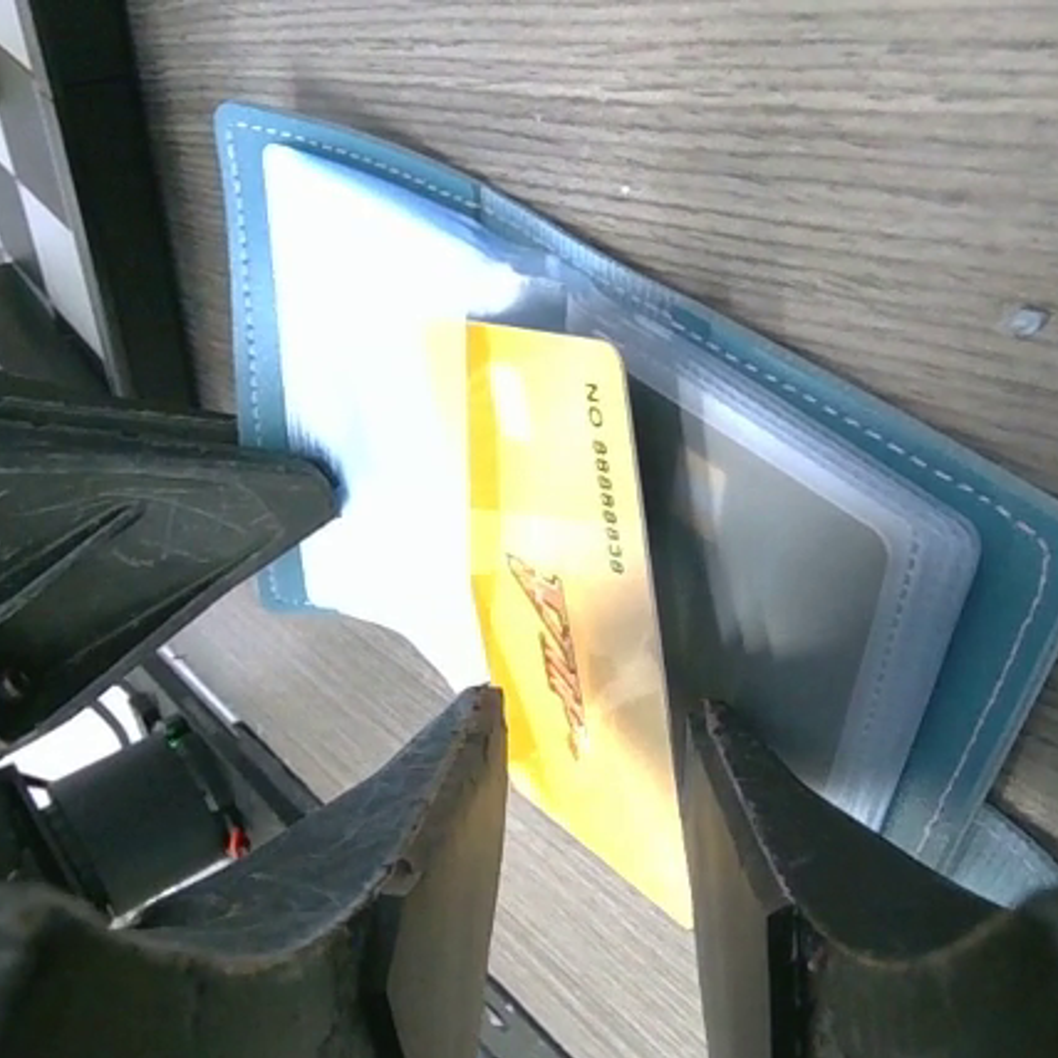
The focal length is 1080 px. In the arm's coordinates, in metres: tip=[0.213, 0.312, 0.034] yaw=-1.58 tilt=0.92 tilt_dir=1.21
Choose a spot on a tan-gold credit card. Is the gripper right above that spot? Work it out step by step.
Tan-gold credit card: at (561, 571)
Going straight down, the gripper lands at: (623, 703)
Error right in the picture ≈ -0.014 m
Error up in the picture ≈ 0.016 m
Picture right, in the arm's axes = (cos(yaw), sin(yaw)) = (cos(-1.58), sin(-1.58)) = (-0.009, -1.000)
Picture up, in the arm's axes = (-sin(yaw), cos(yaw)) = (1.000, -0.009)
Move = error right × picture right + error up × picture up = -0.014 × (-0.009, -1.000) + 0.016 × (1.000, -0.009) = (0.016, 0.014) m
Goal = tip + move = (0.213, 0.312) + (0.016, 0.014) = (0.229, 0.326) m
Distance to move = √(0.016² + 0.014²) = 0.021 m
Lined up (within 0.02 m)? 0.021 ≥ 0.02, so no
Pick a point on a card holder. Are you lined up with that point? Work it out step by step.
Card holder: at (1036, 546)
Going straight down, the gripper lands at: (623, 703)
Error right in the picture ≈ 0.046 m
Error up in the picture ≈ 0.042 m
Picture right, in the arm's axes = (cos(yaw), sin(yaw)) = (cos(-1.58), sin(-1.58)) = (-0.009, -1.000)
Picture up, in the arm's axes = (-sin(yaw), cos(yaw)) = (1.000, -0.009)
Move = error right × picture right + error up × picture up = 0.046 × (-0.009, -1.000) + 0.042 × (1.000, -0.009) = (0.042, -0.046) m
Goal = tip + move = (0.213, 0.312) + (0.042, -0.046) = (0.255, 0.266) m
Distance to move = √(0.042² + (-0.046)²) = 0.062 m
Lined up (within 0.02 m)? 0.062 ≥ 0.02, so no
